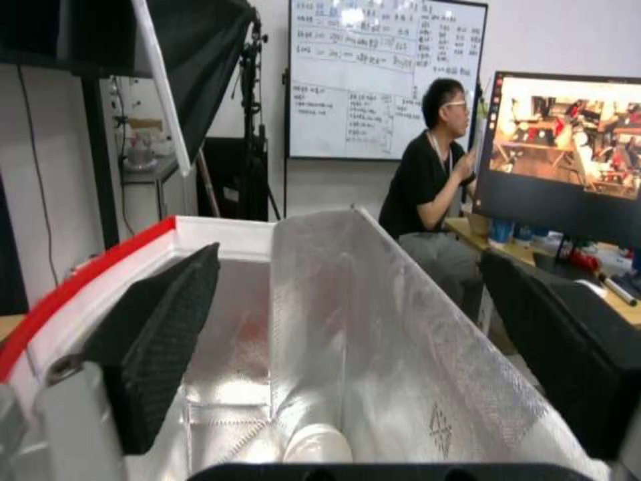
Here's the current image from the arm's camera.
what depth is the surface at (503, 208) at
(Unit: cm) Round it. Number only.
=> 111
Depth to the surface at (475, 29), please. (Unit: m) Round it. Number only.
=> 2.46
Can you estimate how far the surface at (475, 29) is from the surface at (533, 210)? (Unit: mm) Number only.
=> 1851
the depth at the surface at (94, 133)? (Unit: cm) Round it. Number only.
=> 110
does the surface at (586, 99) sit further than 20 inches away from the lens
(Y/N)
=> Y
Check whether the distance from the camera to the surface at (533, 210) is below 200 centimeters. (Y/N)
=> Y
